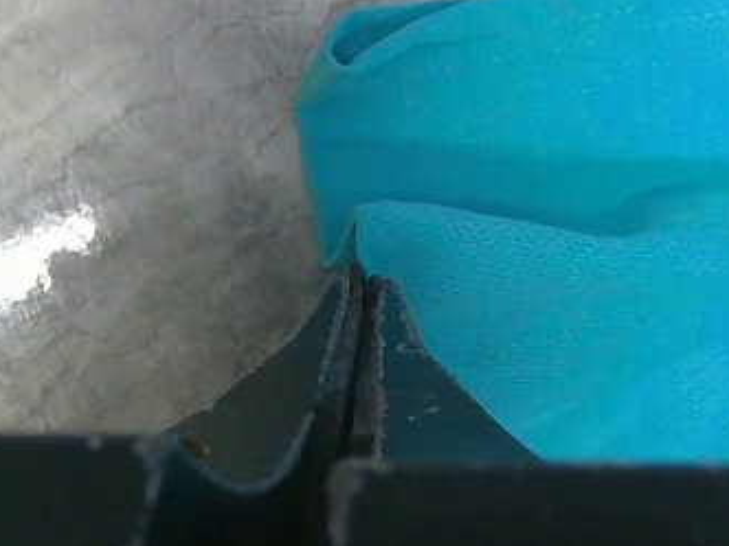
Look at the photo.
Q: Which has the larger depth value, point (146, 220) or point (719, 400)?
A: Point (719, 400).
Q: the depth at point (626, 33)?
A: 19 cm.
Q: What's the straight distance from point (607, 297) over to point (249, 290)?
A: 8 cm.
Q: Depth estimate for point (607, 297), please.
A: 19 cm.
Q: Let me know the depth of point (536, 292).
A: 19 cm.
